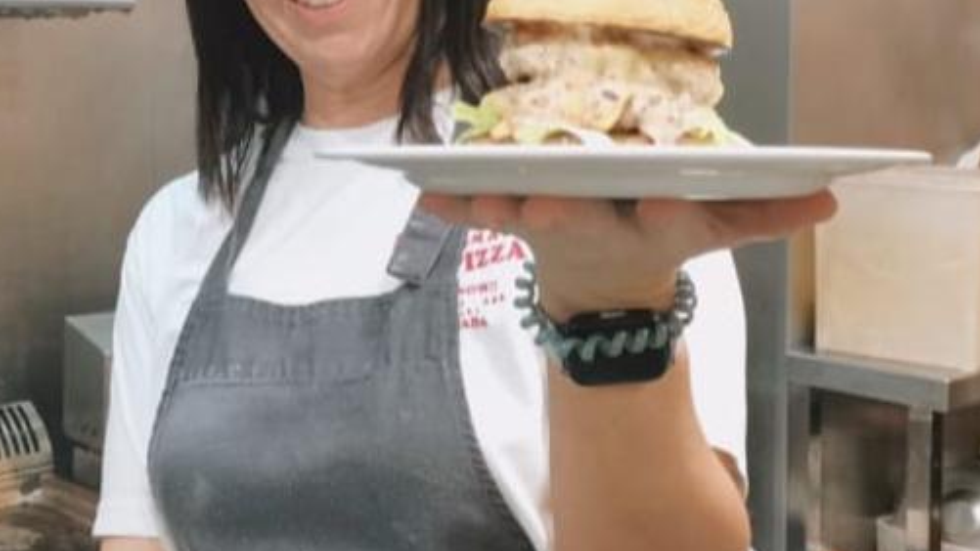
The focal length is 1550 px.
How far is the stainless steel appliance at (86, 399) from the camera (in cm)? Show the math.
Edges: (90, 312), (80, 484)
Actual size ≈ 25.0 cm
Size in pixels = √((90 - 80)² + (484 - 312)²) = 172 px
Depth = focal length × actual size / size in pixels = 1550 × 25.0 / 172 = 225.3 cm
